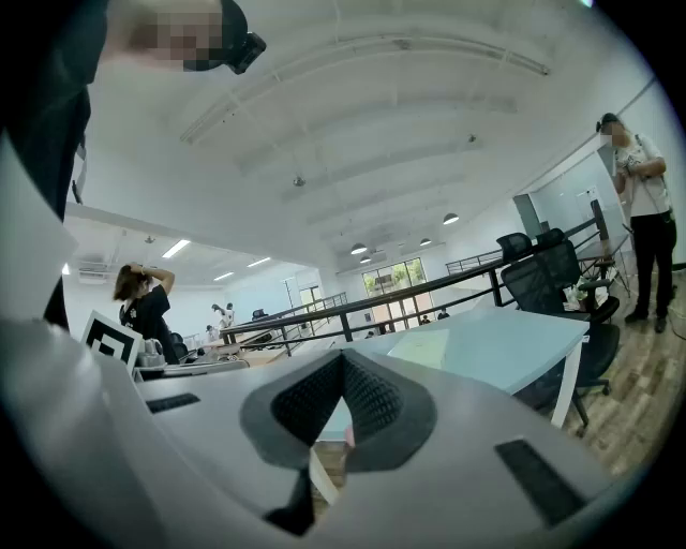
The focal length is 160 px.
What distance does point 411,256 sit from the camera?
6912 millimetres

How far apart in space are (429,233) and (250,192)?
726.2 cm

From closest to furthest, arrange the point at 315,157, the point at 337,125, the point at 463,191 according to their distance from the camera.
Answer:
the point at 337,125, the point at 315,157, the point at 463,191

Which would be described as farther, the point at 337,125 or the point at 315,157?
the point at 315,157

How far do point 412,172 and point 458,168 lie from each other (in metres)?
1.62

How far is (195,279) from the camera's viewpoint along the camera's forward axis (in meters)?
5.13

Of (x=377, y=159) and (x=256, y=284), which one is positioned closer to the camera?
(x=377, y=159)

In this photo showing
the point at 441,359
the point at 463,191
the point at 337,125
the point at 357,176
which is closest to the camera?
the point at 441,359

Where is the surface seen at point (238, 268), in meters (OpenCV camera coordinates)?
(-4.397, -0.083, 6.088)

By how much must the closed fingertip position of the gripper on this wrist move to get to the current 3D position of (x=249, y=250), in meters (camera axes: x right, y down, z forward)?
(-1.864, -0.456, 2.831)

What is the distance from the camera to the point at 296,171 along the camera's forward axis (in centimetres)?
301.1

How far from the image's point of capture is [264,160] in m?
2.45

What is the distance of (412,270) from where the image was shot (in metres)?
6.76

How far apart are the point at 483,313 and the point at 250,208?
3.93 metres

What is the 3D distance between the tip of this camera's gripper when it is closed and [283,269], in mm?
6517

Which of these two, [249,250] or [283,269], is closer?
[249,250]

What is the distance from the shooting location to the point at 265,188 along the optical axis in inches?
125.88

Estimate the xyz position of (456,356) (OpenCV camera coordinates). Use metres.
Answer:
(0.478, 0.365, 0.554)

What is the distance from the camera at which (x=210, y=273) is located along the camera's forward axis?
5.72 m

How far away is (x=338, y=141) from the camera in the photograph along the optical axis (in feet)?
8.43

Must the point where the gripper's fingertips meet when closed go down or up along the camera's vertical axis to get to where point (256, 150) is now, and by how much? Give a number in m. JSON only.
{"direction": "up", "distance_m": 2.119}

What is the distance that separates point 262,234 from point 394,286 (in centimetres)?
548.6

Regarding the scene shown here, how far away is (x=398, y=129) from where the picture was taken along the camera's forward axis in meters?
2.47

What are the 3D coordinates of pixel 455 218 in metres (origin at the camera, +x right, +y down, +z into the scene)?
(3.425, -1.606, 4.242)

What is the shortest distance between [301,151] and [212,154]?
5.220ft

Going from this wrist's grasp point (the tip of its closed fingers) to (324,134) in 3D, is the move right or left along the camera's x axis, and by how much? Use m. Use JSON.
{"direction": "left", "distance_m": 0.321}

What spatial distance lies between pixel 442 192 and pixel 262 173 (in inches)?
224.06
